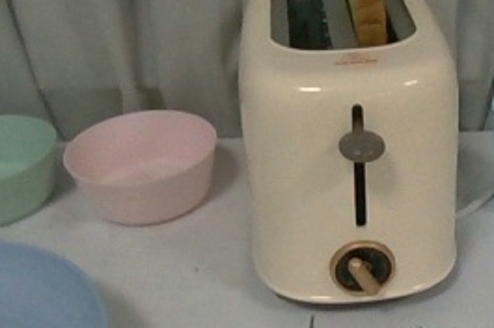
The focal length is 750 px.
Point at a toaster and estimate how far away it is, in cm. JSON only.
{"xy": [349, 127], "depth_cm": 40.4}
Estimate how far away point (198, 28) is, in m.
0.598
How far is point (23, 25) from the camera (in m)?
0.617
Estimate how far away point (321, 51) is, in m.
0.434
